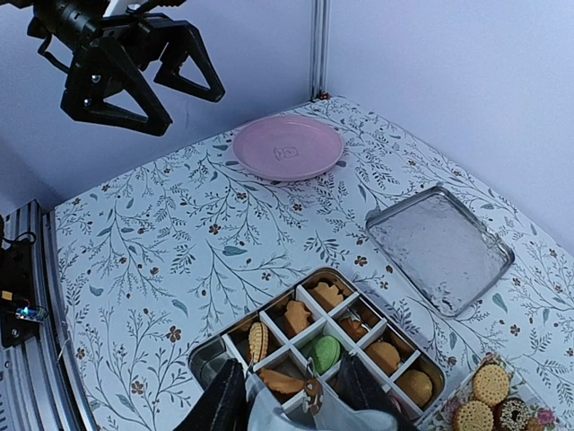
[request] is the point at column 522, row 198 behind the point at column 338, row 47 depth-wise
Answer in JSON.
[reply] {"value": false}
[request] Of the point at column 446, row 337 and the point at column 21, row 179, which is a longer way from the camera? Answer in JSON.
[reply] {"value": "point at column 21, row 179"}
[request] What distance is the point at column 53, row 129 from the camera at? Answer in m. Answer in JSON.
[reply] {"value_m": 0.435}
[request] Depth reading at the point at column 52, row 79? Answer in m. Answer in JSON.
[reply] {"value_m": 0.383}
[request] If I'm looking through this camera, how far away is the point at column 26, row 178? Answer in m. Answer in JSON.
[reply] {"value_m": 0.444}
[request] The point at column 53, row 129 to the point at column 338, row 47, how far? Answer in m. Answer in JSON.
[reply] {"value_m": 0.649}
